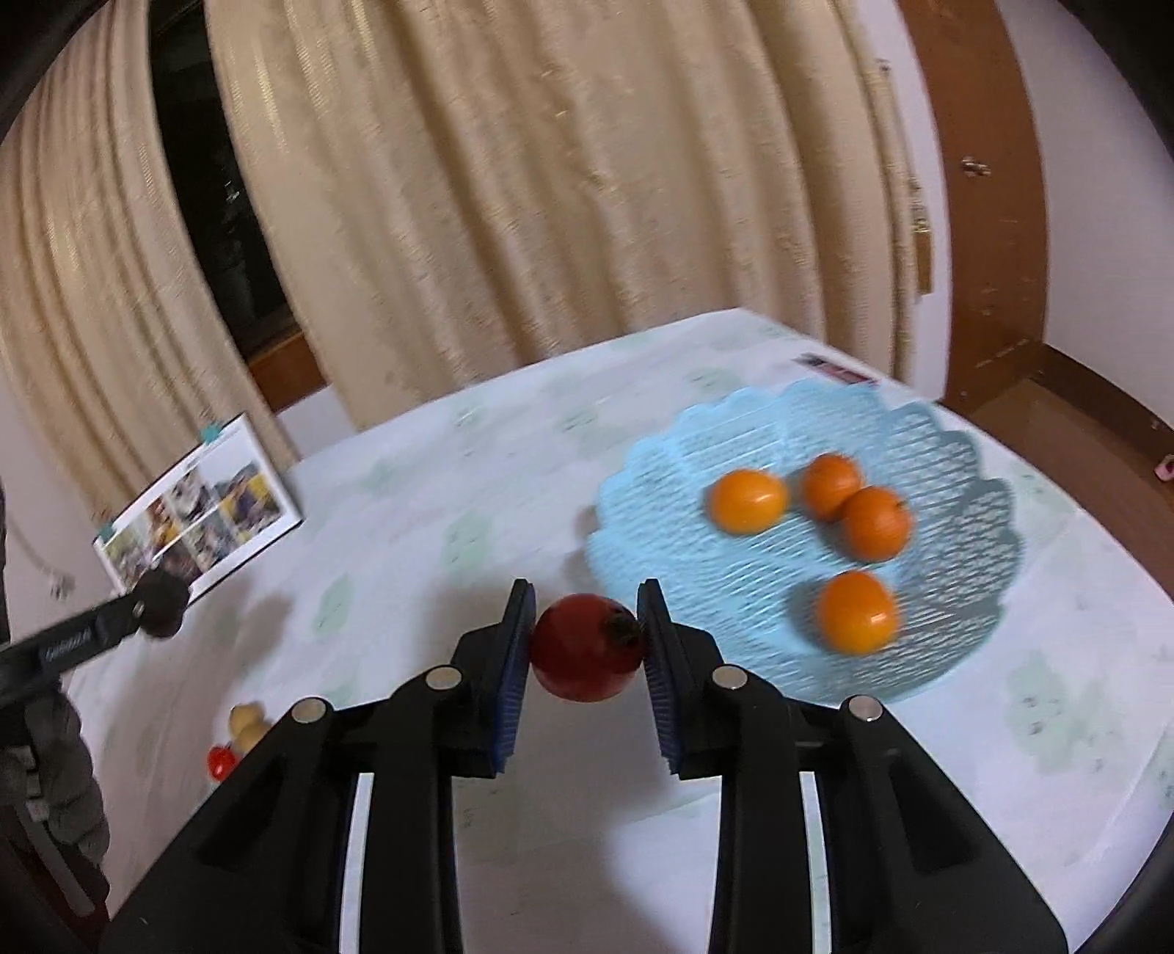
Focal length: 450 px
**Need the farther of the red fruit at (585, 643) and the blue lattice basket from the camera. Answer in a sentence.**
The blue lattice basket is deeper.

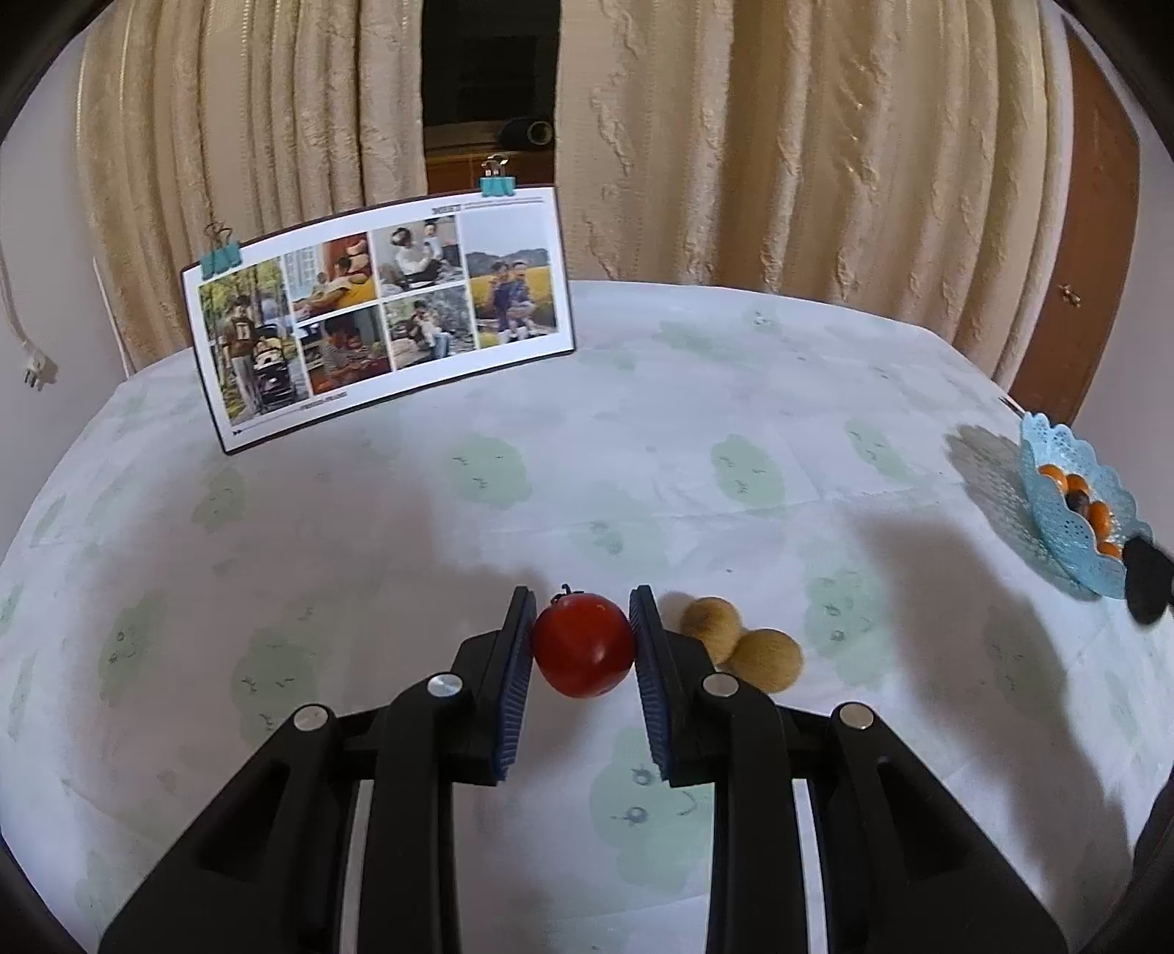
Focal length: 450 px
**Need the farther of the red tomato and the cloth at (813, 465) from the camera. Answer in a sentence.**
The cloth is deeper.

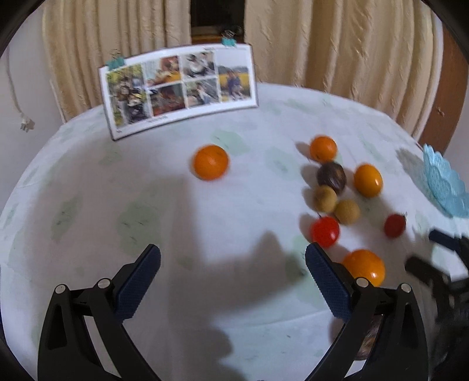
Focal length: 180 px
**Need the farther of the orange at (210, 161) and the tangerine at (323, 148) from the camera. Answer in a sentence.**
The tangerine is deeper.

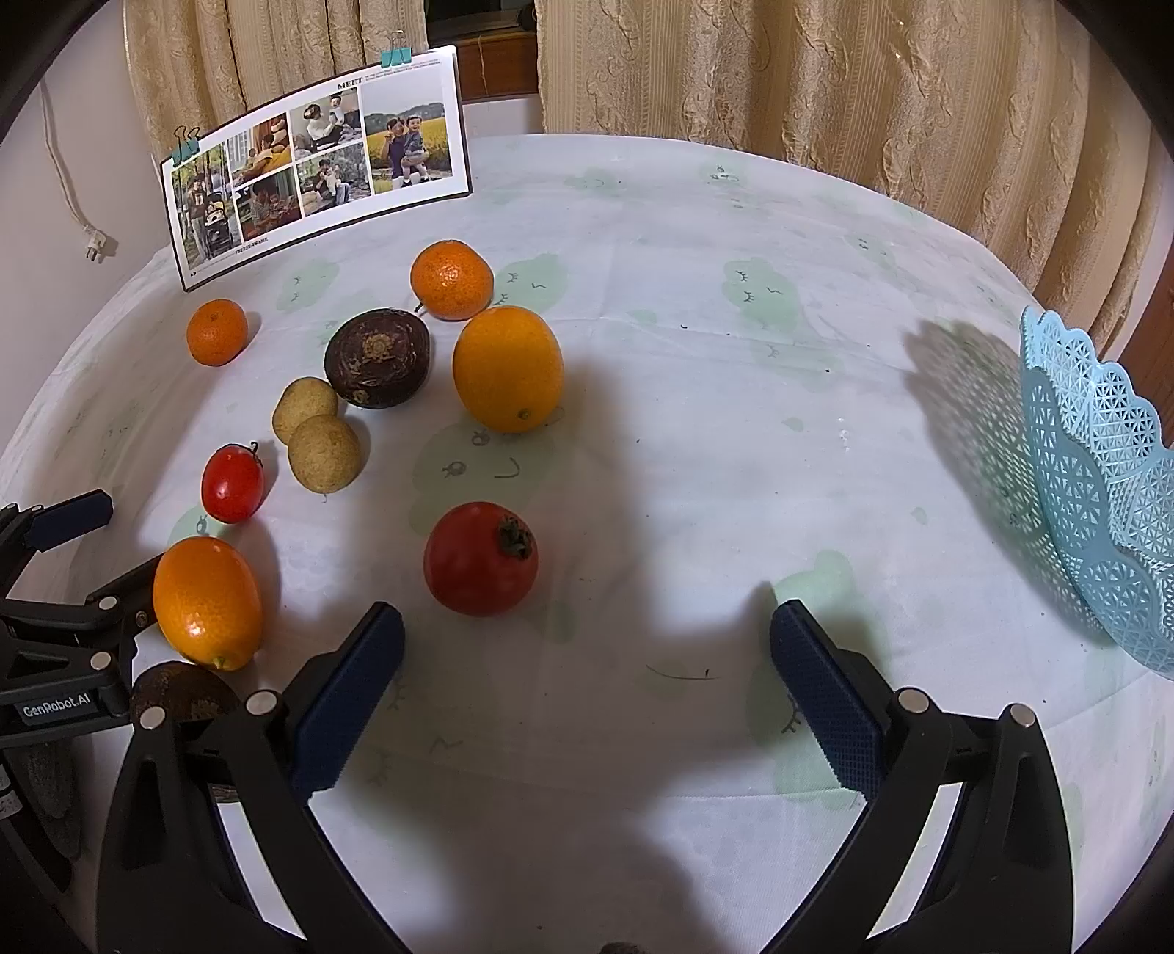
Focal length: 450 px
**Need the farther of the dark brown fruit at (376, 359) and the red tomato at (478, 555) from the camera. Answer in a sentence.**
The dark brown fruit is deeper.

